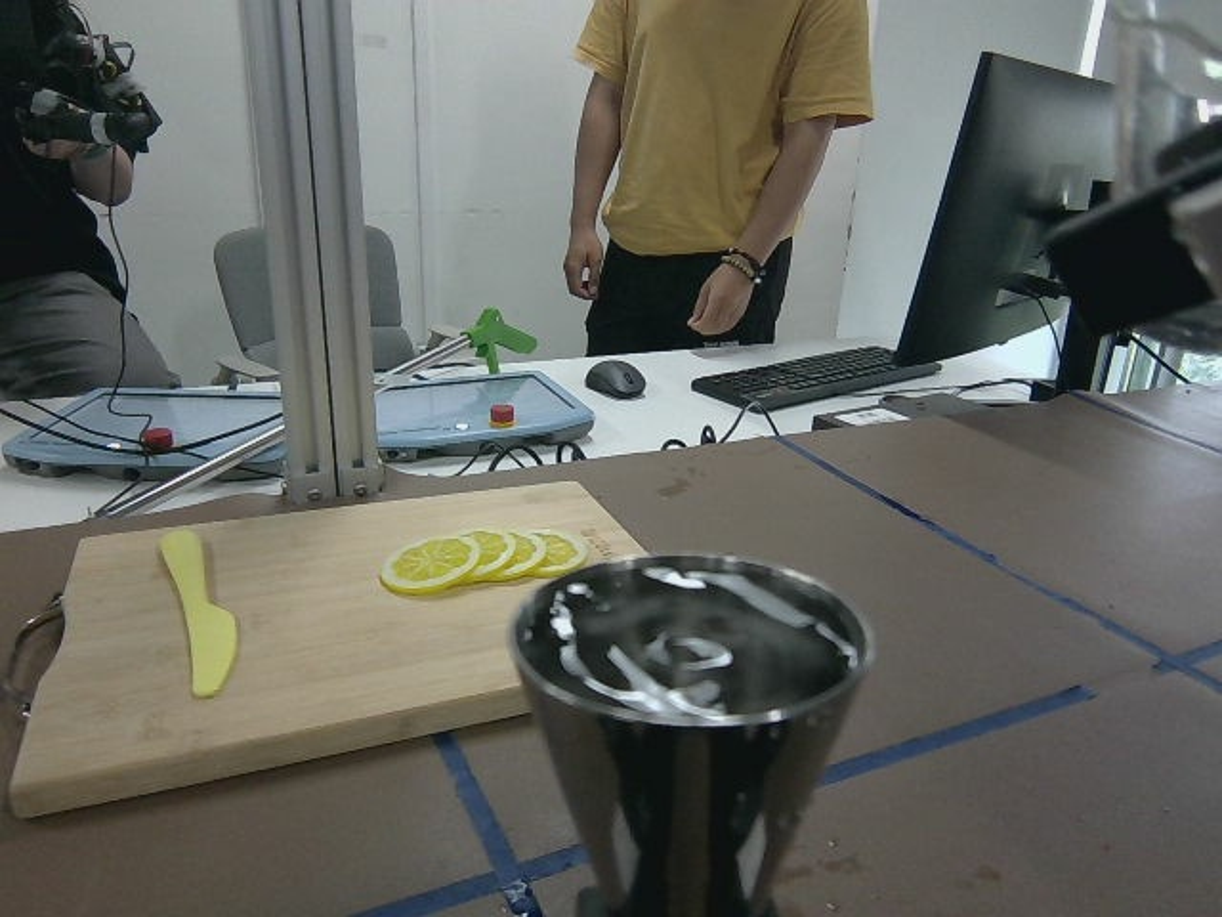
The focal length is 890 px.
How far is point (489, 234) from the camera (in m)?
2.62
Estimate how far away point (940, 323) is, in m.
0.98
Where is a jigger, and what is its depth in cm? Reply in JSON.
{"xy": [690, 679], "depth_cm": 15.5}
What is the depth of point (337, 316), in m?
0.60
